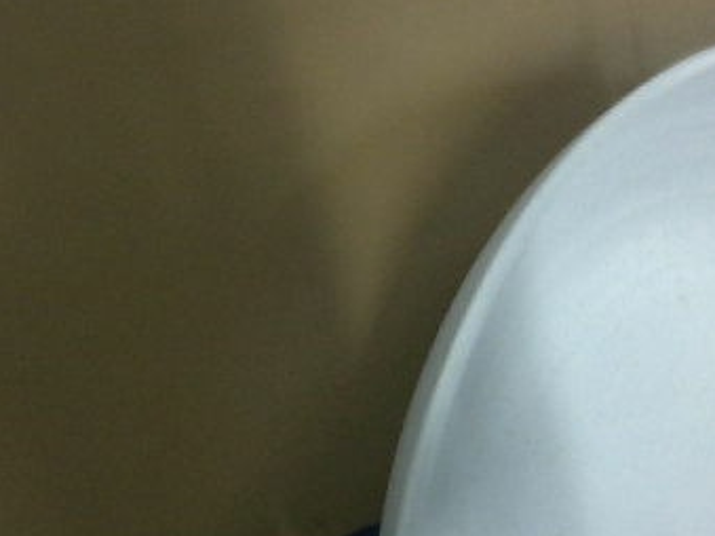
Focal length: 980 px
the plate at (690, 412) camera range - 0.21 m.
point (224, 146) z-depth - 0.16 m.
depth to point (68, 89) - 0.14 m.
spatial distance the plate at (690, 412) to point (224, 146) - 0.12 m.
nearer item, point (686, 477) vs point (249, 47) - Point (249, 47).
